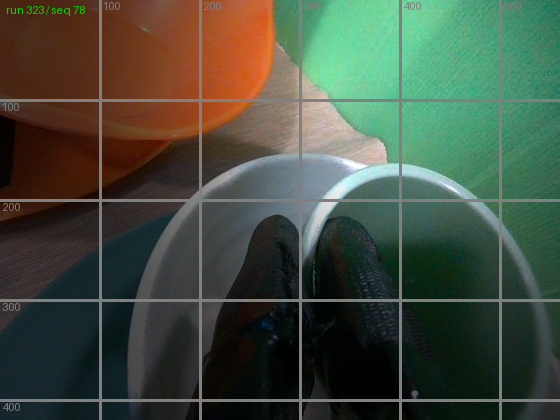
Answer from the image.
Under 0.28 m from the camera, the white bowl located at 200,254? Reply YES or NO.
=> YES
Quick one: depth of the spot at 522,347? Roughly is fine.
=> 0.09 m
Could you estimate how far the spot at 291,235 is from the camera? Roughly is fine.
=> 0.09 m
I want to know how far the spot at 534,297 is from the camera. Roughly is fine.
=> 0.10 m
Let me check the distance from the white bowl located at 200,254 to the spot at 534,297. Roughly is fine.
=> 0.10 m
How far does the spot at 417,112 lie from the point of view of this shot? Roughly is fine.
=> 0.23 m
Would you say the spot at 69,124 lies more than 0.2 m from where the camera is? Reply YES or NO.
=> NO
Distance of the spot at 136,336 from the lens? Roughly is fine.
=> 0.10 m
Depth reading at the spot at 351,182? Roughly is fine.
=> 0.09 m
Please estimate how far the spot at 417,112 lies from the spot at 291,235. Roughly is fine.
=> 0.18 m
